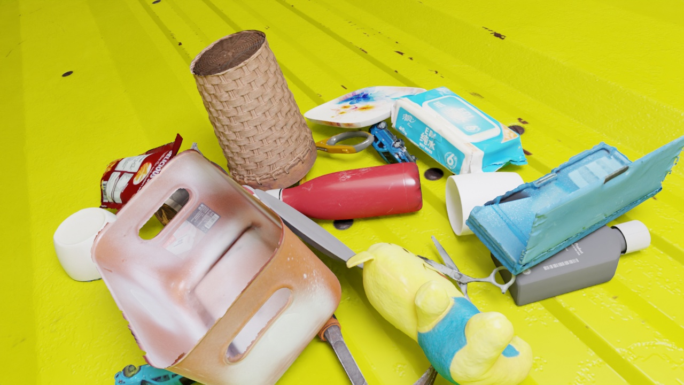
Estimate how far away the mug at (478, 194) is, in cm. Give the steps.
Edges: (446, 183), (524, 183)
Real span parallel to the image plane ~ 10.2 cm
Apparent span = 524 - 446 = 78 px
Focal length ~ 490 px
Distance from the camera = focal length * real span / apparent span = 490 * 10.2 / 78 = 64.1 cm
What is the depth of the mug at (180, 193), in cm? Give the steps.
Edges: (201, 152), (162, 224)
Real span parallel to the image plane ~ 12.9 cm
Apparent span = sqrt((201 - 162)**2 + (224 - 152)**2) = 82 px
Distance from the camera = focal length * real span / apparent span = 490 * 12.9 / 82 = 77.1 cm
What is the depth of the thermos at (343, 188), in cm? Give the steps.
Edges: (266, 191), (419, 172)
Real span parallel to the image plane ~ 22.9 cm
Apparent span = sqrt((419 - 266)**2 + (191 - 172)**2) = 154 px
Distance from the camera = focal length * real span / apparent span = 490 * 22.9 / 154 = 72.9 cm
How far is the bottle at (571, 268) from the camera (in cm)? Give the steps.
Edges: (515, 304), (648, 229)
Real span parallel to the image plane ~ 18.4 cm
Apparent span = sqrt((648 - 515)**2 + (304 - 229)**2) = 153 px
Distance from the camera = focal length * real span / apparent span = 490 * 18.4 / 153 = 58.9 cm
